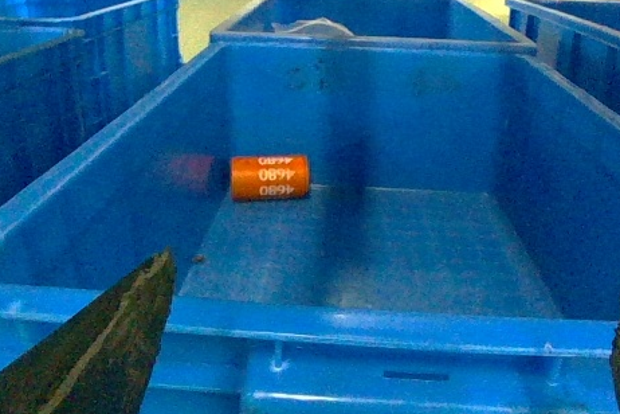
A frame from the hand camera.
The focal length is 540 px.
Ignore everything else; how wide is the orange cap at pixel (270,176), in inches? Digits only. 1.7
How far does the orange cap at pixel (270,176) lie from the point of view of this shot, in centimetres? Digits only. 55.1
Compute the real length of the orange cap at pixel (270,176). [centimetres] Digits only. 7.9
